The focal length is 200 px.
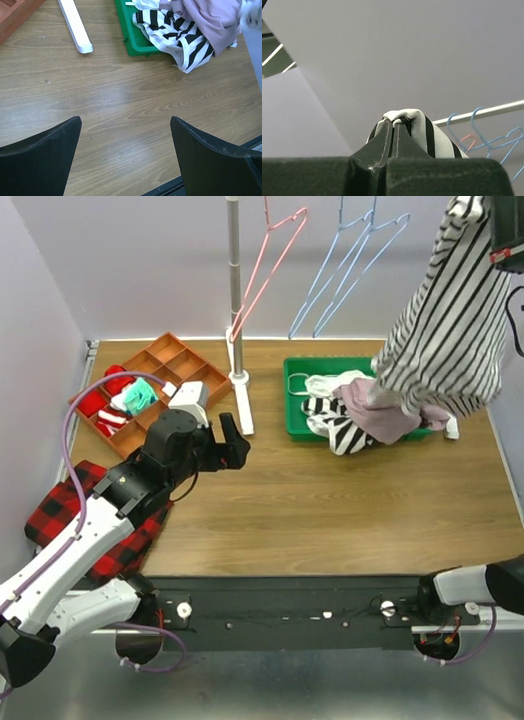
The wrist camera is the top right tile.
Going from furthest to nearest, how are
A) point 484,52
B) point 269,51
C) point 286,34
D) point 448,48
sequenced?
point 269,51 → point 286,34 → point 448,48 → point 484,52

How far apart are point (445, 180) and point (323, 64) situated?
90.3cm

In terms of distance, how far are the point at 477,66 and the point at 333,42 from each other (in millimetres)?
546

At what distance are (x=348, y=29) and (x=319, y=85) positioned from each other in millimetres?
353

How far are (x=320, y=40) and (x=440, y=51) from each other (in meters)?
0.507

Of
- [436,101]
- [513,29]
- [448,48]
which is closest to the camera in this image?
[513,29]

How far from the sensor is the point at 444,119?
47.5 centimetres

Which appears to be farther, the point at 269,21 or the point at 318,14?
the point at 269,21

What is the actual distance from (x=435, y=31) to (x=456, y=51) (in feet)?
0.273

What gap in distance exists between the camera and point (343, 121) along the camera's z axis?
3.214ft

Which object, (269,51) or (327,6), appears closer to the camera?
(327,6)

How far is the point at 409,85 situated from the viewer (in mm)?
691

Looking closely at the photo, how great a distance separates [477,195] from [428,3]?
58.1 centimetres

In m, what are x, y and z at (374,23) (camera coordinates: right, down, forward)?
(-0.059, -0.246, 0.646)

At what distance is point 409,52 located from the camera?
0.632 metres

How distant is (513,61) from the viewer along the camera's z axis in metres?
0.490

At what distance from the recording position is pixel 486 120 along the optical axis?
620 millimetres

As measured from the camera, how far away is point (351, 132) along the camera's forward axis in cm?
98.4

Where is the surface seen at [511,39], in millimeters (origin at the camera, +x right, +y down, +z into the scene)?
(298, -147, 470)

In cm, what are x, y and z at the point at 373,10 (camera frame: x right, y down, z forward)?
(-6.4, -28.1, 62.8)

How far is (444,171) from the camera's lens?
3.2cm

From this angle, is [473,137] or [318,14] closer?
[473,137]

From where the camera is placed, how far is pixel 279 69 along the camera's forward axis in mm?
3327
